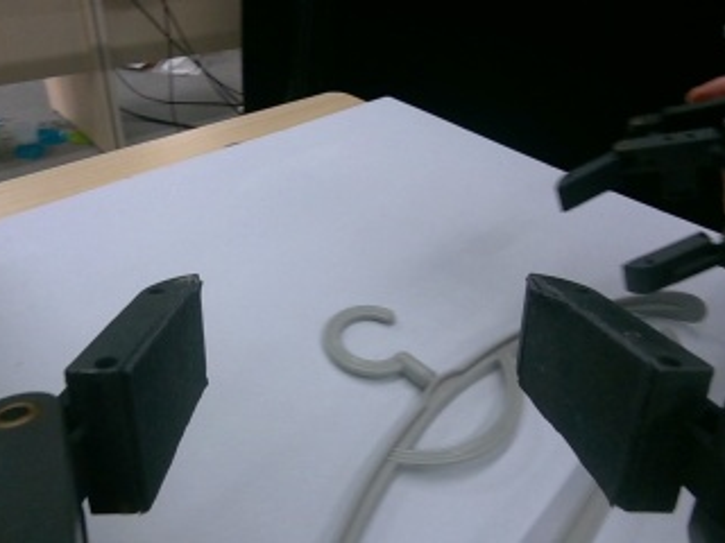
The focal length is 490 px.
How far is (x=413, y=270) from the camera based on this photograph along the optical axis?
40.4cm

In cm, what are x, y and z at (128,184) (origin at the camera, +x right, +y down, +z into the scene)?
(-21.8, -8.1, 43.8)

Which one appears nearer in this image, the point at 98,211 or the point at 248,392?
the point at 248,392

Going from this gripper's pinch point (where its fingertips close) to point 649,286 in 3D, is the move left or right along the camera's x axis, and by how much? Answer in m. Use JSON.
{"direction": "right", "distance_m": 0.139}

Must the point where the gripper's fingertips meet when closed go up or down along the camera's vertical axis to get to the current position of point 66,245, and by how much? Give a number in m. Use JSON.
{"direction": "up", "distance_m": 0.027}

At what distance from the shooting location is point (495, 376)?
0.329 m

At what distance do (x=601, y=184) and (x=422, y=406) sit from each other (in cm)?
17.3

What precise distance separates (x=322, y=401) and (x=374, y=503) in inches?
2.60

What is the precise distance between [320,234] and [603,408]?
0.356m

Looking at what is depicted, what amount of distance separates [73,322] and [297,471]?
0.177m

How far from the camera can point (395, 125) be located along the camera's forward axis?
62.5cm

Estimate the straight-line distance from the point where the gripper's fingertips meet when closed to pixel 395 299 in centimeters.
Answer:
26.2

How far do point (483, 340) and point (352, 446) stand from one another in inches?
5.18

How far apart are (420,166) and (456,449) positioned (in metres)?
0.343

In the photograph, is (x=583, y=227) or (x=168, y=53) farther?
(x=168, y=53)

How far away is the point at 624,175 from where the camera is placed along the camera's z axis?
12.06 inches

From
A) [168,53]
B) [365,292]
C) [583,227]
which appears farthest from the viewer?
[168,53]

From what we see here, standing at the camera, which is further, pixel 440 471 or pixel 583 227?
pixel 583 227

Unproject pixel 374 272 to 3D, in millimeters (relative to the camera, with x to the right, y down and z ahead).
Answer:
(9, 1, 393)

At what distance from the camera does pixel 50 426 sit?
0.190 ft

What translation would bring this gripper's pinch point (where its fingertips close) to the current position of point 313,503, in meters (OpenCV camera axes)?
(-0.026, 0.110, 0.131)

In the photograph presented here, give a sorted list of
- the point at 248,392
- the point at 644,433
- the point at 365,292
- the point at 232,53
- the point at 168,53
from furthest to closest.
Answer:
the point at 232,53, the point at 168,53, the point at 365,292, the point at 248,392, the point at 644,433

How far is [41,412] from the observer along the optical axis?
6.0 cm

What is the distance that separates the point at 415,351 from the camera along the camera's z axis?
33.6 centimetres

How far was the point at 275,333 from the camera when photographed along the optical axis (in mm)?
327

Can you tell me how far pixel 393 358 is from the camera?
0.319m

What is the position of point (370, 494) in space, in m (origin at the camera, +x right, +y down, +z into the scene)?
(0.004, 0.114, 0.252)
